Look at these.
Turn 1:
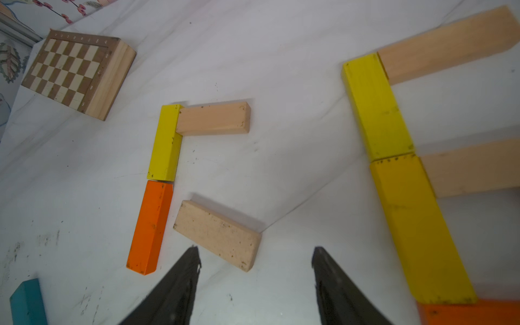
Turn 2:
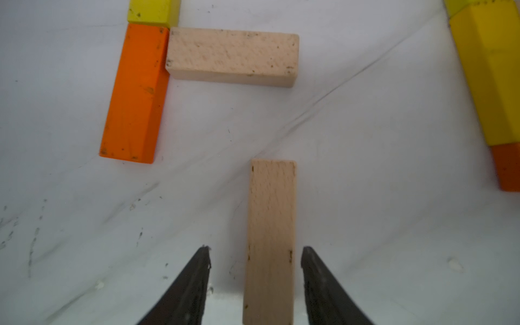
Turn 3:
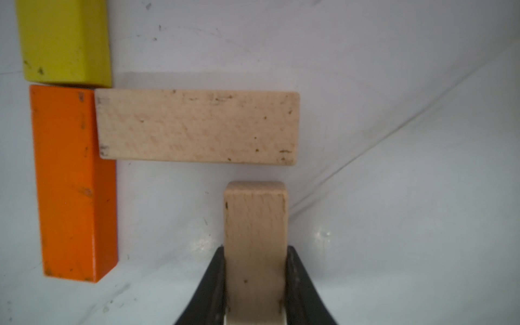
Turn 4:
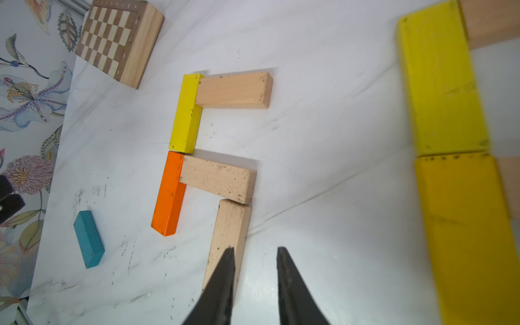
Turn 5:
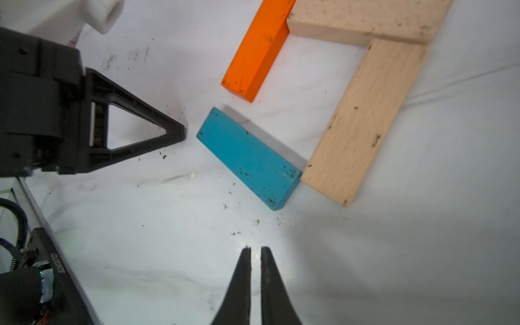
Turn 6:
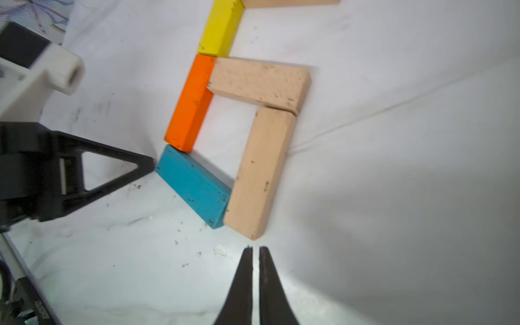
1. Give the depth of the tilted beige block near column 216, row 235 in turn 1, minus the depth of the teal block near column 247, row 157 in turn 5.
4.2 cm
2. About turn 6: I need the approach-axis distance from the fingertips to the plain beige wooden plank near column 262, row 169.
around 5.6 cm
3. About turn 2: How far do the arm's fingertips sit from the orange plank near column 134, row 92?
around 11.9 cm
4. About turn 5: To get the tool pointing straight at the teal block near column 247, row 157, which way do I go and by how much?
0.6 cm to the left, then 2.9 cm up
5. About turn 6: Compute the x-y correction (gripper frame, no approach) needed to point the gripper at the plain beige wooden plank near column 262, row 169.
0.5 cm to the right, then 1.8 cm up
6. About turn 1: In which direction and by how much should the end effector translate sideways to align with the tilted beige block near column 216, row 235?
3.7 cm to the left
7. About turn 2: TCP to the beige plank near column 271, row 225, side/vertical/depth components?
0.9 cm to the right, then 0.9 cm up, then 1.3 cm forward
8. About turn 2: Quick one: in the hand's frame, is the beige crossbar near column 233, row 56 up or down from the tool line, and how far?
8.9 cm up
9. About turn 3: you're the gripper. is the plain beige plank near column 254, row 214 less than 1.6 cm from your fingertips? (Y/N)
N
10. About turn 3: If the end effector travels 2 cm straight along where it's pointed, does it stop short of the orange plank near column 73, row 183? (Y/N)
N
